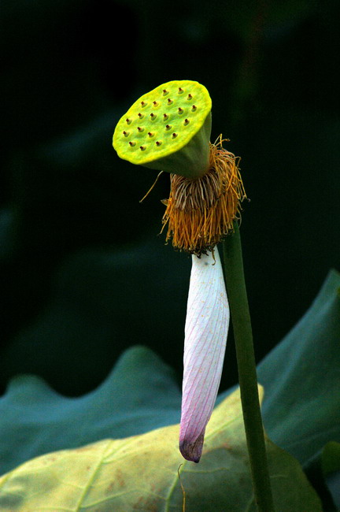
Could you tell me the width of the dried stamen?

3.5 cm.

What is the maximum extent of the dried stamen?

5.0 cm.

Does the green seed pod at [168, 129] have a width larger than 2.1 cm?

Yes.

